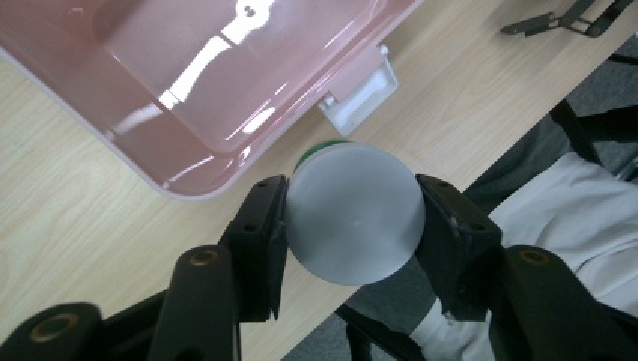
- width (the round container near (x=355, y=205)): 1.6 inches
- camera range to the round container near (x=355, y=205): 3.6 inches
